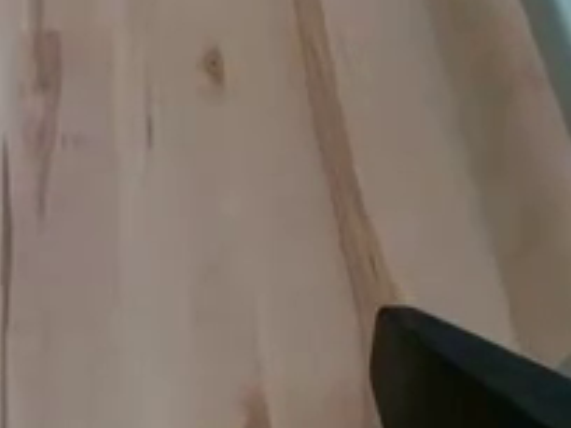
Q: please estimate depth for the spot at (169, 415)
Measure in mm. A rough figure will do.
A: Roughly 295 mm.
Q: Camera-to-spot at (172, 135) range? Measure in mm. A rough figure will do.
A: Roughly 346 mm.
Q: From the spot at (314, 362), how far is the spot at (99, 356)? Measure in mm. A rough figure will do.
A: Roughly 72 mm.
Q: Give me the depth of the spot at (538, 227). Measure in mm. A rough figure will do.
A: Roughly 353 mm.
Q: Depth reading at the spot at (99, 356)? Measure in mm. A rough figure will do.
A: Roughly 300 mm.
